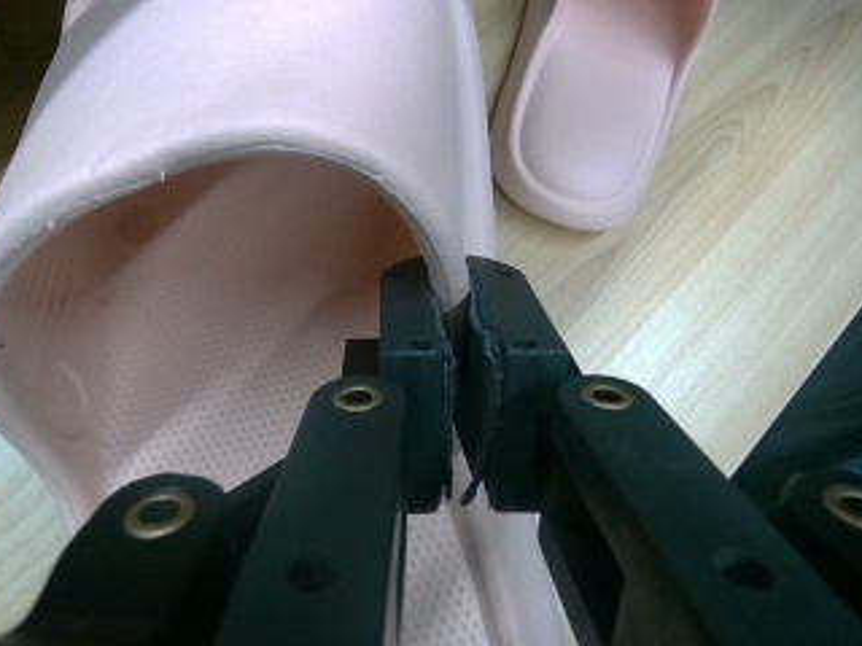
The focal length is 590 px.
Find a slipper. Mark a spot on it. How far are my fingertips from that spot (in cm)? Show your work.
Where the fingertips would meet: at (432, 298), depth ≈ 10.8 cm
Slipper: at (604, 122), depth ≈ 30.0 cm
Forward = object depth - fingertip depth = 30.0 - 10.8 = 19.2 cm
Right of the fingertips ≈ 9.7 cm
Down from the fingertips ≈ -9.9 cm
Distance = √(forward² + right² + down²) = √(19.2² + 9.7² + (-9.9)²) = 23.7 cm
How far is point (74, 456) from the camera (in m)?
0.146
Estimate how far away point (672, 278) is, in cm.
31.6
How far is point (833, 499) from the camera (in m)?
0.062
